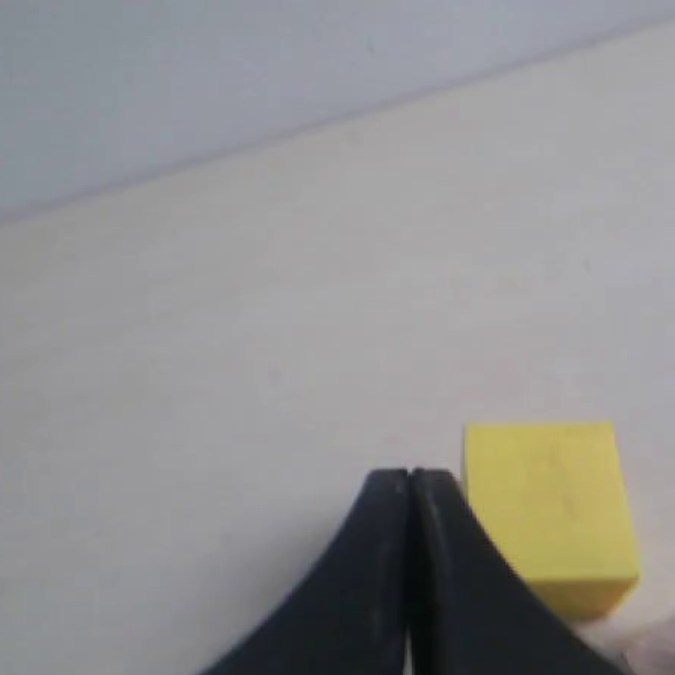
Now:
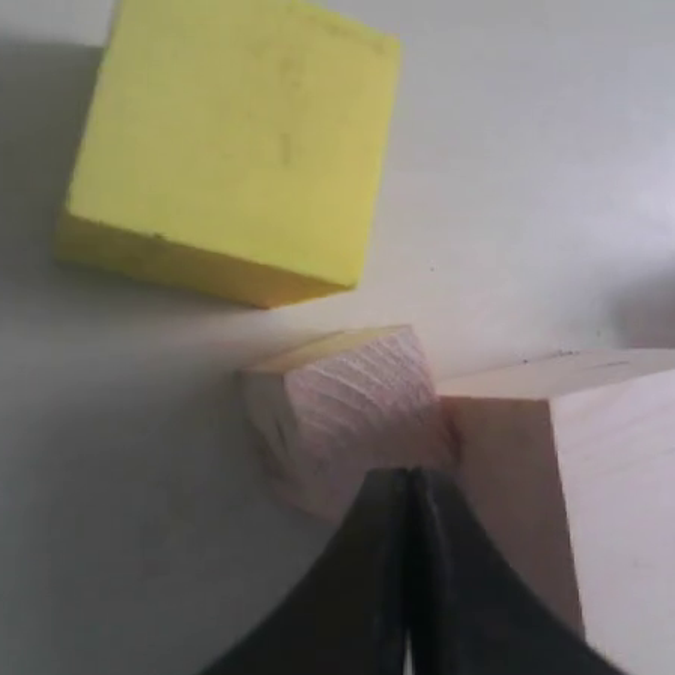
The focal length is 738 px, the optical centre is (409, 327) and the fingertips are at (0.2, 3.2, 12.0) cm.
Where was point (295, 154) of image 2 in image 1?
[574, 507]
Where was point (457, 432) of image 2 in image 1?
out of view
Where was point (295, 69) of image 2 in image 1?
[556, 461]
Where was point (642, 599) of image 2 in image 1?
out of view
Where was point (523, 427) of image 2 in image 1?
out of view
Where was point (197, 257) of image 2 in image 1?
[546, 583]
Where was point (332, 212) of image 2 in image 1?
[609, 535]
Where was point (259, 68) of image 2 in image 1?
[538, 467]
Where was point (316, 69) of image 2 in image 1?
[567, 456]
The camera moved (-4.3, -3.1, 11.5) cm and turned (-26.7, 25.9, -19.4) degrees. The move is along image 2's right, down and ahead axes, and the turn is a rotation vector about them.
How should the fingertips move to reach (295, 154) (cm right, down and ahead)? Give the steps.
In image 1: (574, 507)
Lens distortion: small
With the camera's turn undone = (574, 507) rotated by (26.7, -25.9, 19.4) degrees = (225, 144)
Disparity in x = 225 - 295 = -70 px
Pixels from centre = 225 - 409 = -184 px
Depth = (focal length · move right - pixels from centre · move ahead) / disparity = (738 · (-4.3) - (-184) · 11.5) / (-70) = (-3173.4 - (-2116)) / (-70) = -1057.4 / (-70) = 15.1 cm
Right of the camera = (x - centre x) · depth / focal length = (295 - 409) · 15.1 / 738 = -2.3 cm
Down from the camera = (y - centre y) · depth / focal length = (154 - 327) · 15.1 / 738 = -3.5 cm
Offset = (right, down, depth) - fingertips = (-2.3, -3.5, 15.1) - (0.2, 3.2, 12.0) = (-2.5, -6.7, 3.1) cm
Between the fingers? no
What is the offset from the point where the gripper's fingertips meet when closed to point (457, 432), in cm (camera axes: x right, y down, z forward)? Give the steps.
In image 1: out of view, so can't triangulate
Depth by eye ≈ 19.8 cm
Right of the camera = (x - centre x) · depth / focal length = (457 - 409) · 19.8 / 738 = 1.3 cm
Down from the camera = (y - centre y) · depth / focal length = (432 - 327) · 19.8 / 738 = 2.8 cm
Offset = (right, down, depth) - fingertips = (1.3, 2.8, 19.8) - (0.2, 3.2, 12.0) = (1.1, -0.4, 7.8) cm
Between the fingers? no
